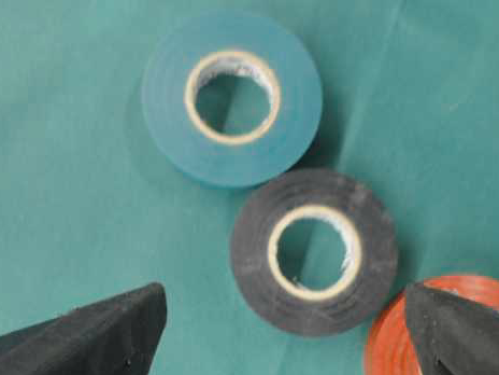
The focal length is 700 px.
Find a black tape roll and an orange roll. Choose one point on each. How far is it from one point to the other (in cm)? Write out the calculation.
Black tape roll: at (251, 231), depth ≈ 26.5 cm
Orange roll: at (395, 372), depth ≈ 26.8 cm
Gap in the image plane ≈ 7.7 cm
Depth gap = 26.8 - 26.5 = 0.3 cm
Straight-line distance = sqrt(gap in the image plane^2 + depth gap^2) = sqrt(7.7^2 + 0.3^2) = 7.7 cm
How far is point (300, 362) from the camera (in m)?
0.283
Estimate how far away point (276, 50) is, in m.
0.267
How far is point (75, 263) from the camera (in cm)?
27.5
